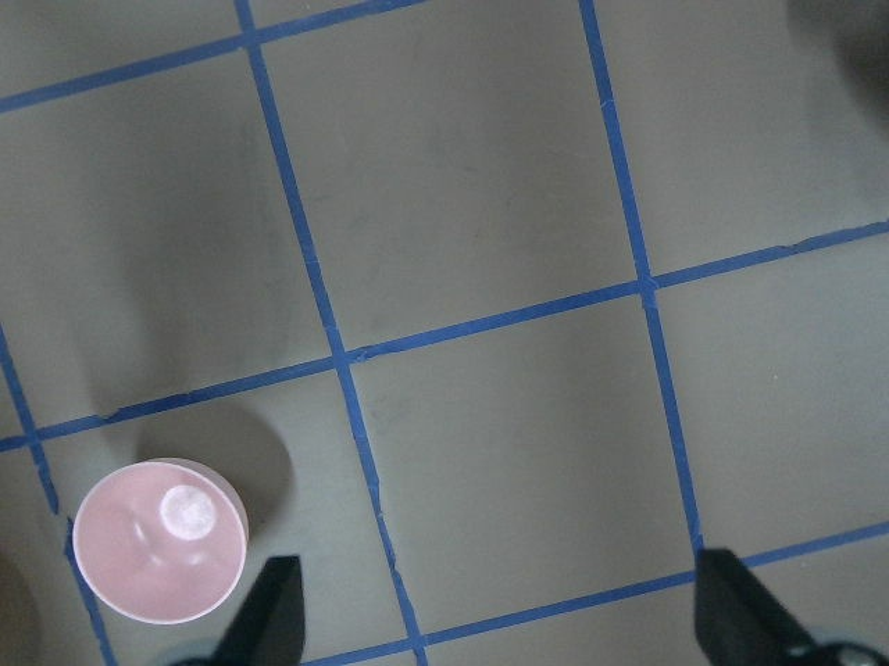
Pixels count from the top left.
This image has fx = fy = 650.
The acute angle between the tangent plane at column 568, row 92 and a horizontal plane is 0°.
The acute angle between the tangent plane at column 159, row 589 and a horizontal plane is 76°.
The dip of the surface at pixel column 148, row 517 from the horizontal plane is 4°.
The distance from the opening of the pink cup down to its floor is 0.054 metres.
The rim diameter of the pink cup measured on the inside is 0.111 metres.
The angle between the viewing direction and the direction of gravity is 8°.
